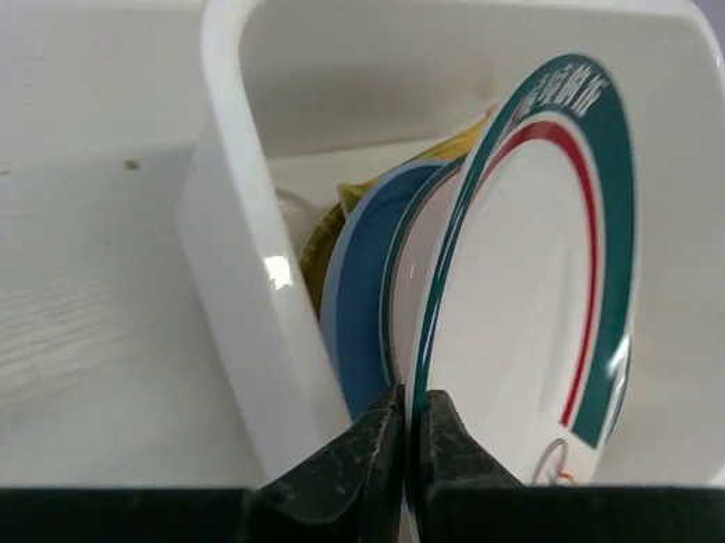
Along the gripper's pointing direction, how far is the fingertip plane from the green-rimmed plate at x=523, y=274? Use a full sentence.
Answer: Depth-wise, along the approach, the green-rimmed plate at x=523, y=274 lies in front of the fingers by 2.6 in.
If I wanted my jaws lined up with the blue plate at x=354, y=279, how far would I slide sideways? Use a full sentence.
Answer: To be in line with the blue plate at x=354, y=279, the fingertips should slide 1.2 in to the left.
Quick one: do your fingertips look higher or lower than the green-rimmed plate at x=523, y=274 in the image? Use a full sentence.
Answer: In the image, the fingertips appear lower than the green-rimmed plate at x=523, y=274.
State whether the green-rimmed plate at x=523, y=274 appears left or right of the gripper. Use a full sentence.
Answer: Aligning the TCP with the green-rimmed plate at x=523, y=274 requires a shift to the right.
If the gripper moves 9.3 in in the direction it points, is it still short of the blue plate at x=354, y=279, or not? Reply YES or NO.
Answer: NO
